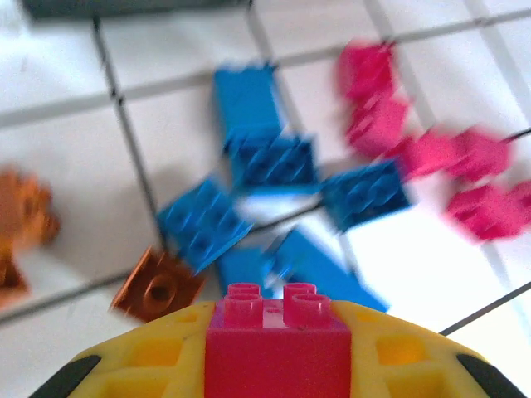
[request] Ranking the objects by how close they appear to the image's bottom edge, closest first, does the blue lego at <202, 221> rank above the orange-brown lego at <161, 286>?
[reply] No.
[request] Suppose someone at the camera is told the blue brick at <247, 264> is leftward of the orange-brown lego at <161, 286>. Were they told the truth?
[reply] No.
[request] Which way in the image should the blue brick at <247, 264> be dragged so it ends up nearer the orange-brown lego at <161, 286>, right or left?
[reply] Left.
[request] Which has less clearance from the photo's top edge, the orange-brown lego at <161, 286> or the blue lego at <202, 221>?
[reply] The blue lego.
